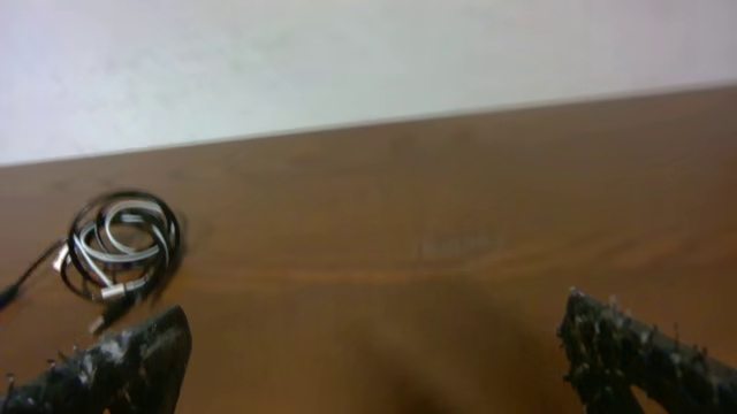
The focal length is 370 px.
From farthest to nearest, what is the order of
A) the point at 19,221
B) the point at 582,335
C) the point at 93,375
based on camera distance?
the point at 19,221, the point at 582,335, the point at 93,375

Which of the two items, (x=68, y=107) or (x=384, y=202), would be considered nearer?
(x=384, y=202)

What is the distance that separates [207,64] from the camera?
55.0cm

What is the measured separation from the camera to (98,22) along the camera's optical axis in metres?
0.524

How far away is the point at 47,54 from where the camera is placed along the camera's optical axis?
554 millimetres

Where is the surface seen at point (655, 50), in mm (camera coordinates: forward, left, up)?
(516, -405, 217)

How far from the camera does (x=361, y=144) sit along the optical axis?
1.764 ft

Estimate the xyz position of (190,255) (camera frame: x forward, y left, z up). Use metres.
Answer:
(0.378, 0.177, -0.051)

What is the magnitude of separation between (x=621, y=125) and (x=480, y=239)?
300 millimetres

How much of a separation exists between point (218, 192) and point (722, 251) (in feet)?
1.667

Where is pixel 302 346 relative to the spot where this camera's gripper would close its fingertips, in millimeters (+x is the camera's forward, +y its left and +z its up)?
(179, 46, -69)

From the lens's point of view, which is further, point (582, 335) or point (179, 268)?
point (179, 268)

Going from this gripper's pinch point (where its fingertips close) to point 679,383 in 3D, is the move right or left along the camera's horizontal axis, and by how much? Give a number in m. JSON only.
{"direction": "right", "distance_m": 0.051}

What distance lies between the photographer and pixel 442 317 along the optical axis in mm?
278

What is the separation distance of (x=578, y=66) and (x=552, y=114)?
0.254 ft

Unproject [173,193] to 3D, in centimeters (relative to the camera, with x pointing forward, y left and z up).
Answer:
(49.1, 25.3, 1.5)

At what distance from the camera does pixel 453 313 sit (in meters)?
0.280

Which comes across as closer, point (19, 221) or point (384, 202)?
point (384, 202)

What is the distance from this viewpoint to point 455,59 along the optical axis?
20.96 inches

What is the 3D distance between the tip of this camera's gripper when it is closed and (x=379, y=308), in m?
0.204

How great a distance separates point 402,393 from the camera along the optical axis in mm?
236

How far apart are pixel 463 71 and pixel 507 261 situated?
0.332m

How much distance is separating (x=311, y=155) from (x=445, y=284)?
11.77 inches

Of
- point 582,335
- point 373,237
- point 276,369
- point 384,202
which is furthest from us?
point 384,202

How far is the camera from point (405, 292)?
0.992 ft

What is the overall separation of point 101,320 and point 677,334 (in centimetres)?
43.6

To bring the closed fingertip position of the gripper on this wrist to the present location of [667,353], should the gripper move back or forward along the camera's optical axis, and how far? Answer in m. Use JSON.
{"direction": "back", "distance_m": 0.031}
